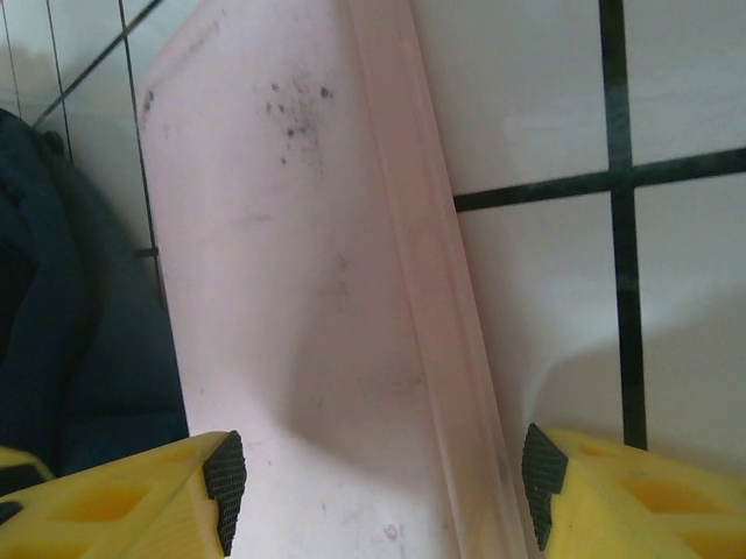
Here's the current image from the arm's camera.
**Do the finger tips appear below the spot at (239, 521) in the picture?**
no

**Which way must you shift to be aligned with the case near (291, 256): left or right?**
left

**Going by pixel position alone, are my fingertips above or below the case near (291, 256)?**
below

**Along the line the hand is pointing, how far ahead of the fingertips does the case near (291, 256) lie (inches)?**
0.8

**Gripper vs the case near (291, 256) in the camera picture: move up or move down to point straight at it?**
up

